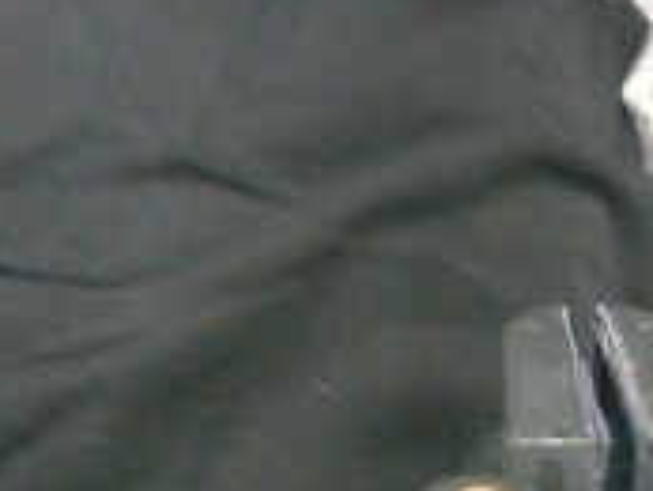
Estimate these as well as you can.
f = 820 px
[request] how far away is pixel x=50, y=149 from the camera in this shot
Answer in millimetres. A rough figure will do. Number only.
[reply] 134
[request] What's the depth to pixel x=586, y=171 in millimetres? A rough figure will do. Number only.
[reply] 151
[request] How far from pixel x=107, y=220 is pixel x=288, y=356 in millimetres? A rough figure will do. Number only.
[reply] 33
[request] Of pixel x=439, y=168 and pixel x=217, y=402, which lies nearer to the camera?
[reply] pixel x=217, y=402
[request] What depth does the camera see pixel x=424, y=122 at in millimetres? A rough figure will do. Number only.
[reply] 145
